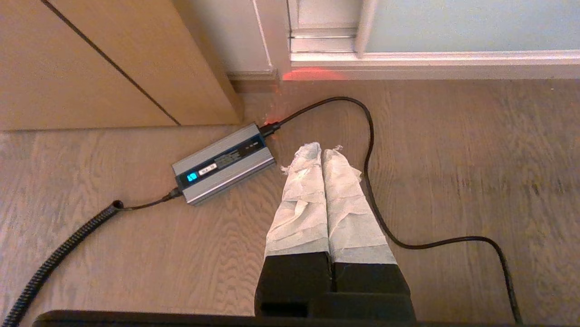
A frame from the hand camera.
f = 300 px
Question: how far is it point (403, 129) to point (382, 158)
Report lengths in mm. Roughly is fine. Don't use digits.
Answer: ninety-three millimetres

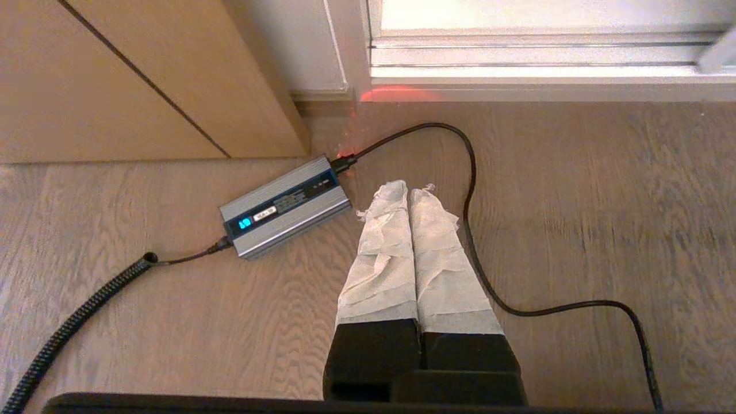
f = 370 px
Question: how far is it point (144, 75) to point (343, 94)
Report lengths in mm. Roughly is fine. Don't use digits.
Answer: three hundred forty-seven millimetres

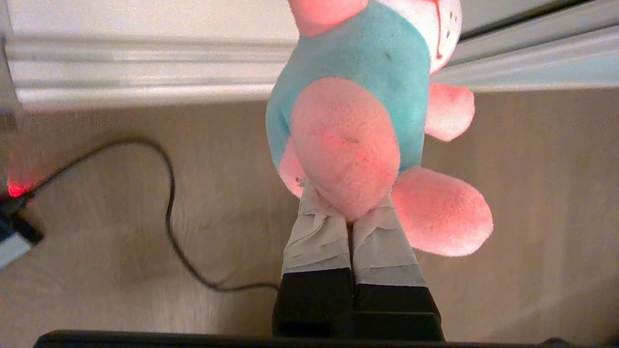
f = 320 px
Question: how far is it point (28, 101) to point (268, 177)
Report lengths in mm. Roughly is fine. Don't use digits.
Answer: four hundred fifty-one millimetres

